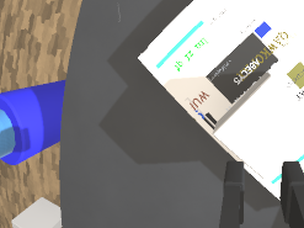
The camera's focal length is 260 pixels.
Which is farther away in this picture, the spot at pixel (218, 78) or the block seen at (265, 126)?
The spot at pixel (218, 78).
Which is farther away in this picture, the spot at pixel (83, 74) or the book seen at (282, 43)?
The spot at pixel (83, 74).
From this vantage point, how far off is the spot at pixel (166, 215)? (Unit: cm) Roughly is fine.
28 centimetres.
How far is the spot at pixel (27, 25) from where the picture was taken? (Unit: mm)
1225 millimetres.
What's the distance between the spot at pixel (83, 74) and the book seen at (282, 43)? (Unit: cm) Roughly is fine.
19 centimetres.
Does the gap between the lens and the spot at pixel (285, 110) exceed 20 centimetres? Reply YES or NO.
NO.
